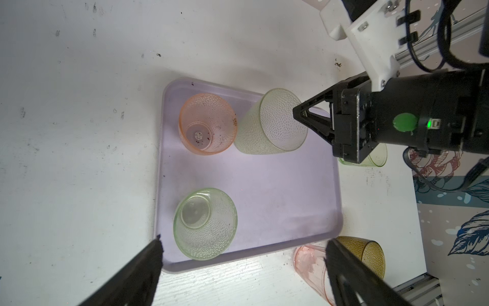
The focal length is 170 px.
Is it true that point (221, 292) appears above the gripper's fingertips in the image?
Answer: No.
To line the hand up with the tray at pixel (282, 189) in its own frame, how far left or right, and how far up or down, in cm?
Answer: 8.1 cm right, then 13.2 cm down.
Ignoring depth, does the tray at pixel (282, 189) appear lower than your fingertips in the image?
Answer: No.
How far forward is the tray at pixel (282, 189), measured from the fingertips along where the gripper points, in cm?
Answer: About 20.9 cm.
